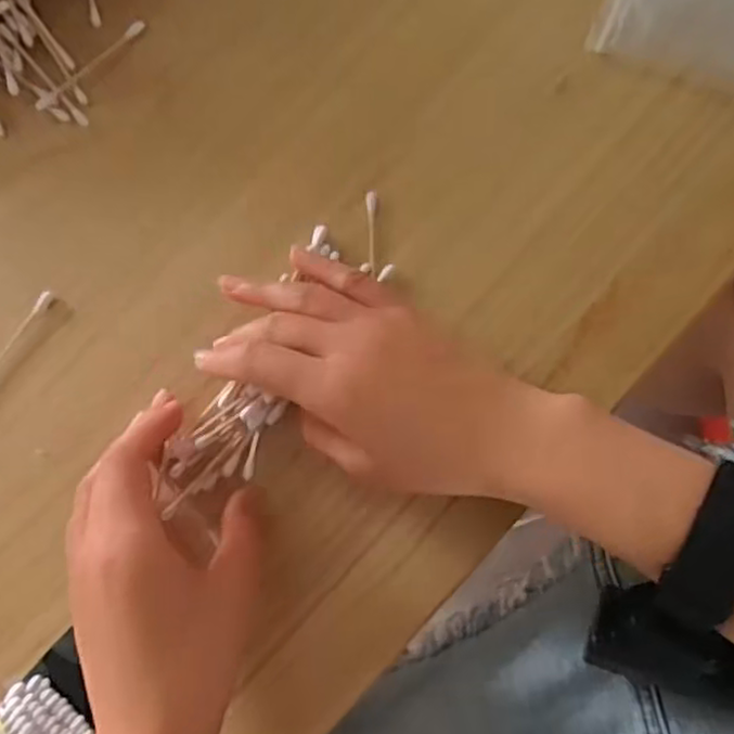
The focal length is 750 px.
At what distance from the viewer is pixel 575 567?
372 millimetres

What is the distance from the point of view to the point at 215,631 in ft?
0.994

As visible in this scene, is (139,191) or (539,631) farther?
(139,191)

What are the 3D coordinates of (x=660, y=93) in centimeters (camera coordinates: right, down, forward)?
(14.7, -13.6, 37.5)

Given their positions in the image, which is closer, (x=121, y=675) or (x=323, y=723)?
(x=121, y=675)

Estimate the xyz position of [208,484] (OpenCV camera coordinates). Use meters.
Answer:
(-0.077, 0.058, 0.369)

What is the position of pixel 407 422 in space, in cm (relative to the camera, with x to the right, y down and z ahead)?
(1.7, 2.3, 30.8)

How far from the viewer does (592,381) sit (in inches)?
13.90

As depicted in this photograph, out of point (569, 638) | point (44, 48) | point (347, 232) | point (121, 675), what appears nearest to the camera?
point (121, 675)

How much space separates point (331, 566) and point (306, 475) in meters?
0.046

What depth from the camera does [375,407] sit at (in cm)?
30.7

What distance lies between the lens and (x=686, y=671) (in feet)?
0.955

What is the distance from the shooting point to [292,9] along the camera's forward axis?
411 mm

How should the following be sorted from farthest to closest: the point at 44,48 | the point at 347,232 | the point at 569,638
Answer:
the point at 44,48 → the point at 347,232 → the point at 569,638

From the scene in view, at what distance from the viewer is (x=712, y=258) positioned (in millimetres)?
356

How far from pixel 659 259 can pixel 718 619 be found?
169 mm

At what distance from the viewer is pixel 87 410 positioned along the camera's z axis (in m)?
0.388

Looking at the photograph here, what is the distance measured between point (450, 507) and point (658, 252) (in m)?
0.159

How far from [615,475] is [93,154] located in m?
0.317

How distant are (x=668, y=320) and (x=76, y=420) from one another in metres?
0.298

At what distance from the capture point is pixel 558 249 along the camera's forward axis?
0.370m

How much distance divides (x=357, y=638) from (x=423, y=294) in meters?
0.170
